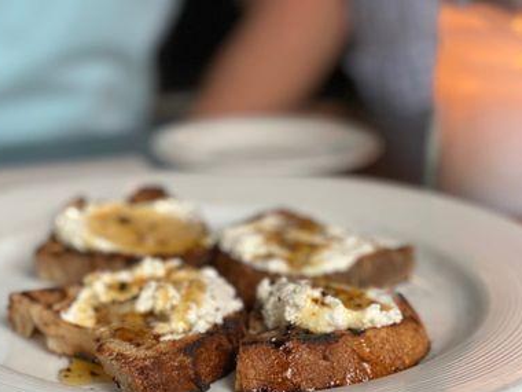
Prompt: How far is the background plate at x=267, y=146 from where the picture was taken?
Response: 96.4 centimeters

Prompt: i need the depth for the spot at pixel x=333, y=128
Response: 96.5 centimeters

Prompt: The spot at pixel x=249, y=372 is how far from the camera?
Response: 57.9 centimeters

